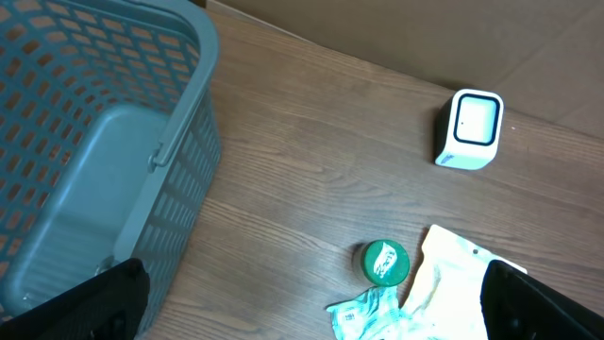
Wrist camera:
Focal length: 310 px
Question: Would you need to add to the grey basket located at (109, 146)'s x-coordinate to reach the centre's x?
Answer: Yes.

Question: Which side edge of the frame is the grey basket located at (109, 146) farthest from: left or right?
Answer: Right.

